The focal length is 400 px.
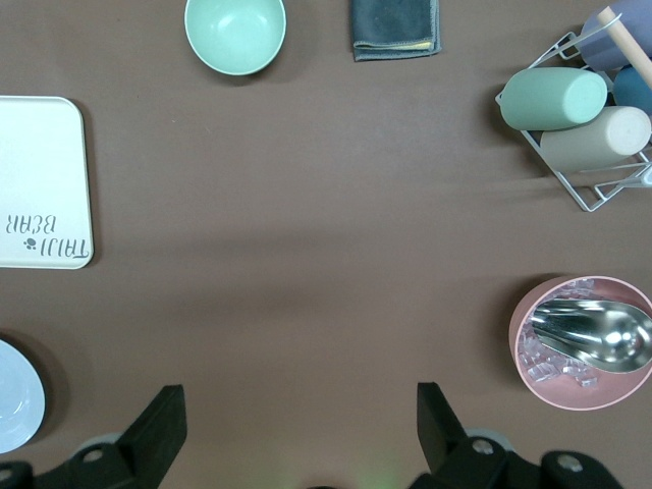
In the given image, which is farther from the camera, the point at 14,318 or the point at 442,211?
the point at 14,318

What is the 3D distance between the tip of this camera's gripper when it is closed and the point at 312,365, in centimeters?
50.9

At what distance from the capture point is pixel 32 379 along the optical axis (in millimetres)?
642

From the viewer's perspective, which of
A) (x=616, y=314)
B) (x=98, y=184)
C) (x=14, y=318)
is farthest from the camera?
(x=14, y=318)

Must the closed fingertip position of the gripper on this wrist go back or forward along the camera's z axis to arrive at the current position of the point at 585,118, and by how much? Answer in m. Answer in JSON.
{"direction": "forward", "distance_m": 0.274}

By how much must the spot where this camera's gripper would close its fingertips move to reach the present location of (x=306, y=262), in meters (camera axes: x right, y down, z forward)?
(-0.024, -0.034, 0.459)

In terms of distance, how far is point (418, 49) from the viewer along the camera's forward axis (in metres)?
0.560

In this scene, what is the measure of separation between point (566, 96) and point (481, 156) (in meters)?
0.163

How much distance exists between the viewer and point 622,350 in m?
0.540

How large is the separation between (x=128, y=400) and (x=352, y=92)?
24.91 inches

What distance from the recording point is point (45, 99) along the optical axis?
1.941ft

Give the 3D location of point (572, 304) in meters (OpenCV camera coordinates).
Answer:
(0.353, 0.084, 0.566)

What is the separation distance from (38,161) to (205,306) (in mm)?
343

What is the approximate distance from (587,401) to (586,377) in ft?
0.123

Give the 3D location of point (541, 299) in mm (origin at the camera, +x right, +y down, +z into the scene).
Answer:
(285, 71, 525)

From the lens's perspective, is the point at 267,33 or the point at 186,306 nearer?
the point at 267,33

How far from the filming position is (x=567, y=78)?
43.0 centimetres

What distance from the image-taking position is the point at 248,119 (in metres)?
0.589

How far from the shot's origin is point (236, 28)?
22.17 inches

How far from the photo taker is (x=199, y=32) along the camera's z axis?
21.67 inches

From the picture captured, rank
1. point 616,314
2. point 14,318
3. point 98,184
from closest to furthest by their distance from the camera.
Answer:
point 616,314 < point 98,184 < point 14,318

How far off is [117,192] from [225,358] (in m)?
0.318

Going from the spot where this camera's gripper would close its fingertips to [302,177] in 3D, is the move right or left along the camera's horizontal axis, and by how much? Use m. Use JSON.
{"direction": "left", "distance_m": 0.029}

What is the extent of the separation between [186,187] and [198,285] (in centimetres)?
15.7

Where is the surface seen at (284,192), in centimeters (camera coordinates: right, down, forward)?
(-6.7, -8.3, 60.5)

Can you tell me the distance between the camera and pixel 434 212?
602mm
